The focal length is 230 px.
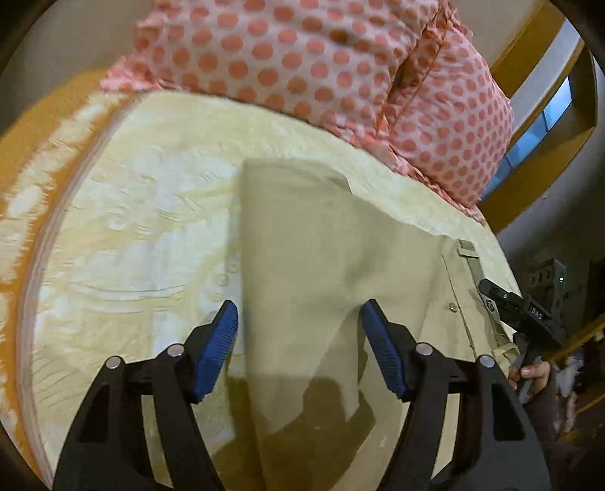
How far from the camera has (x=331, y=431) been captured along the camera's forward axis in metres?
0.093

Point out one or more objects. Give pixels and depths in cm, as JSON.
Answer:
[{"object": "cream patterned bedspread", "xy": [143, 226], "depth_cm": 12.7}]

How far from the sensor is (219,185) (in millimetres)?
176

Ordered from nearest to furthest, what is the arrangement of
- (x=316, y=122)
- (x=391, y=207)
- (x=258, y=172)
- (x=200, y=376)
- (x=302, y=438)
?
(x=200, y=376) → (x=302, y=438) → (x=258, y=172) → (x=391, y=207) → (x=316, y=122)

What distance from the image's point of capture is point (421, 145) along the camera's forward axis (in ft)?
1.322

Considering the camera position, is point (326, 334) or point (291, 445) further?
point (326, 334)

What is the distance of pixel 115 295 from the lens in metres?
0.096

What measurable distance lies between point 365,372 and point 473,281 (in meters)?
0.237

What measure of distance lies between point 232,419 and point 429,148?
52.8cm

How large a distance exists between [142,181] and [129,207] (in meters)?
0.028

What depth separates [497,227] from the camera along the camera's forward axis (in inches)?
53.65

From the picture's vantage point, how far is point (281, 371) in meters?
0.105

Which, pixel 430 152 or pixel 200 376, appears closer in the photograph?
pixel 200 376

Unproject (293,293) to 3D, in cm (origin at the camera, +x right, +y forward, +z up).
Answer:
(-0.5, 13.2, -2.6)

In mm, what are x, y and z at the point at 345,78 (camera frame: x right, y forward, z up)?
(67, 288, 265)

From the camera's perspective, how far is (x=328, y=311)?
0.432ft

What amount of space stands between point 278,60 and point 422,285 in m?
0.335

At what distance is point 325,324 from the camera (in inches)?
4.99
